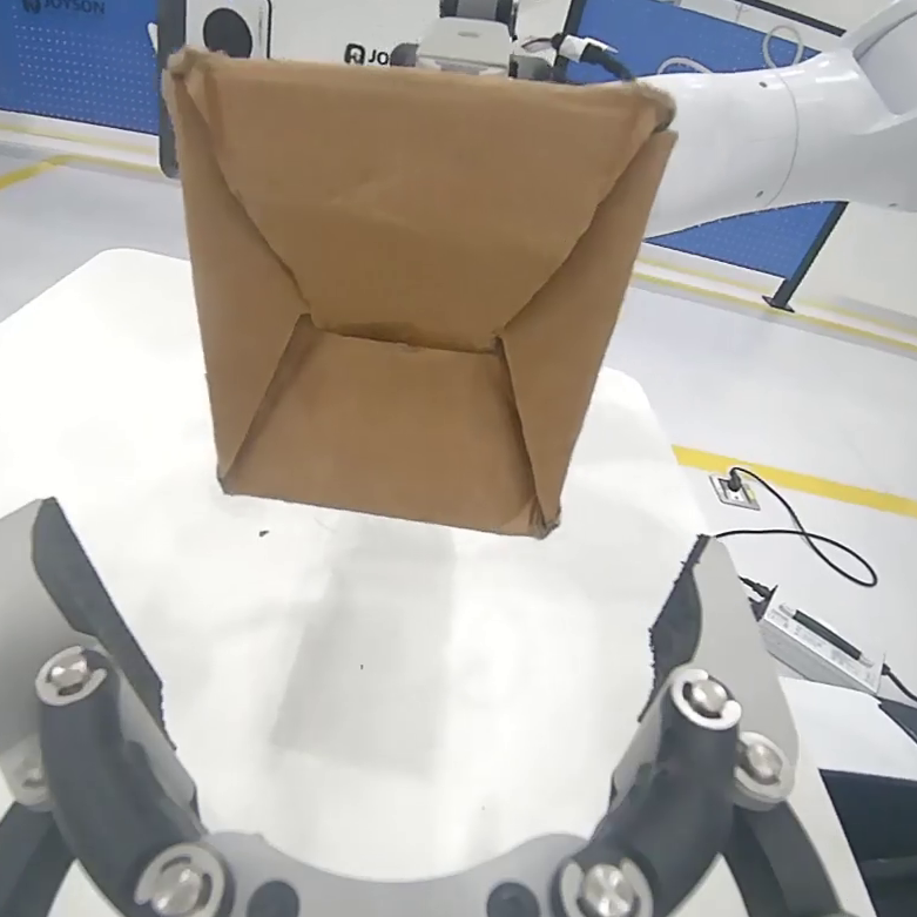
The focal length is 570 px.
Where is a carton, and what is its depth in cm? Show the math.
Position in the image: (410, 294)
Endpoints: (387, 516), (422, 69)
Span in pixels = sqrt((422 - 387)^2 + (516 - 69)^2) = 448 px
True span: about 8.5 cm
Depth = focal length * true span / span in pixels = 570 * 8.5 / 448 = 10.8 cm
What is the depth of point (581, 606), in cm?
35.6
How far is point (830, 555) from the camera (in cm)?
148.1
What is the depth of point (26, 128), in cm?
269.6
